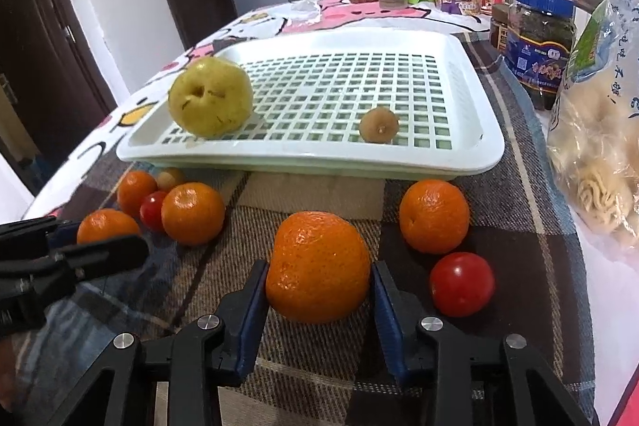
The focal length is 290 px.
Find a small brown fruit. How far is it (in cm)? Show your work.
Location: (379, 124)
Opposite edges: (359, 123), (399, 125)
Apparent span = √((399 − 359)² + (125 − 123)²) = 40 px
True span ≈ 2.7 cm
Distance from the camera = focal length × true span ÷ apparent span = 290 × 2.7 ÷ 40 = 19.6 cm
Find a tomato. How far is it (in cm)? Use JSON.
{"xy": [461, 284], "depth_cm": 10.8}
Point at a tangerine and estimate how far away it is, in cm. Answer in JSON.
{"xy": [435, 215], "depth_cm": 12.8}
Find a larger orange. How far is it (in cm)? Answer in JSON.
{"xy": [319, 267], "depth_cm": 9.4}
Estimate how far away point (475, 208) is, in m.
0.158
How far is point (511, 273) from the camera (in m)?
0.125
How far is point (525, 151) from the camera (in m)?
0.182
